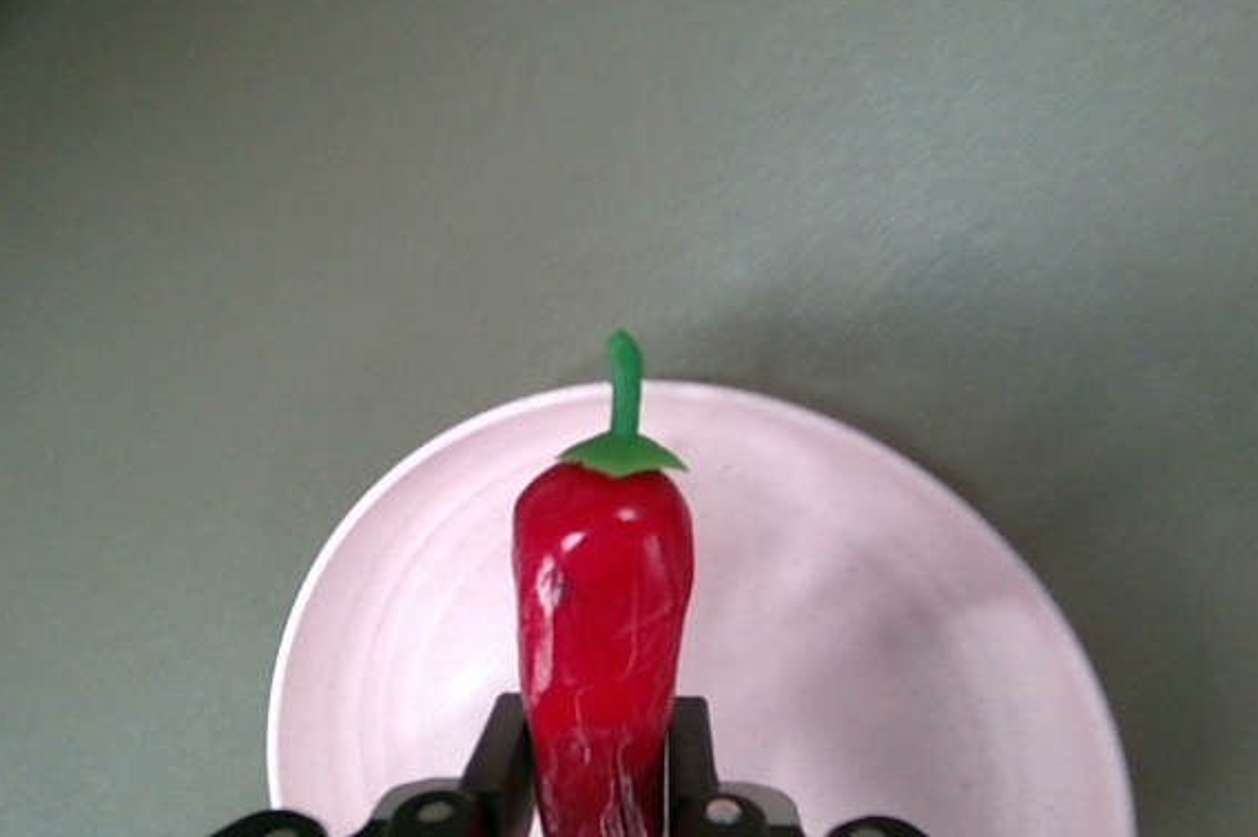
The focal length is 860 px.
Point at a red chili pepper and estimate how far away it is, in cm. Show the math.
Position in the image: (603, 634)
Edge pixels: (519, 638), (681, 638)
Apparent span = 681 - 519 = 162 px
Physical span ≈ 2.6 cm
Distance from the camera = focal length * physical span / apparent span = 860 * 2.6 / 162 = 13.8 cm
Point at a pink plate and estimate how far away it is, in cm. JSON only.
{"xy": [891, 634], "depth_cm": 19.5}
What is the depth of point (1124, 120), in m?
0.18
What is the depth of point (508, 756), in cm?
13.7
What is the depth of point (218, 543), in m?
0.25
